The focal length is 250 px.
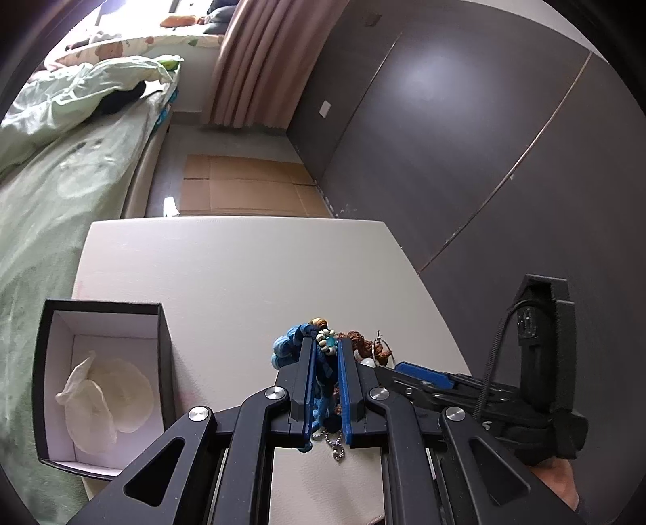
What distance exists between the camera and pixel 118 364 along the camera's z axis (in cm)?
13.9

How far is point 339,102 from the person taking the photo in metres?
1.005

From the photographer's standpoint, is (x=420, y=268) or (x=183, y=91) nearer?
(x=420, y=268)

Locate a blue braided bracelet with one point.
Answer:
[287,343]

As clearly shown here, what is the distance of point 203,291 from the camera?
8.45 inches

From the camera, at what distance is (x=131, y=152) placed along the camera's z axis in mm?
344

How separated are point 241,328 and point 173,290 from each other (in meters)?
0.075

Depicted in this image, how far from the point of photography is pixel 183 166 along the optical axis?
96.5 centimetres

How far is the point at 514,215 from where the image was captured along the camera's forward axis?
0.469 meters

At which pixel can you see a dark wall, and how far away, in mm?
(484, 141), 495 mm

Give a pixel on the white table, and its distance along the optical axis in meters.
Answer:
(242,274), 0.243 meters

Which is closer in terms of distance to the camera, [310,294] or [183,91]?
[310,294]

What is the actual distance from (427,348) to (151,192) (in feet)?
3.580

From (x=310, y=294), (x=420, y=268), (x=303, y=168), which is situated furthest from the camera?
(x=303, y=168)

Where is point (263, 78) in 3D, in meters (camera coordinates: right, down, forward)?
(-0.360, -1.178, 1.065)

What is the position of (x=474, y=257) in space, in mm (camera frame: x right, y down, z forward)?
(406, -62, 587)

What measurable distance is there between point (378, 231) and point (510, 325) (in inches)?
17.85

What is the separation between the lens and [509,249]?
1.618 feet

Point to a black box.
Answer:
[40, 363]

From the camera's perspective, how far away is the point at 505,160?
1.502ft

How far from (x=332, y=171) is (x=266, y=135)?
27.24 inches
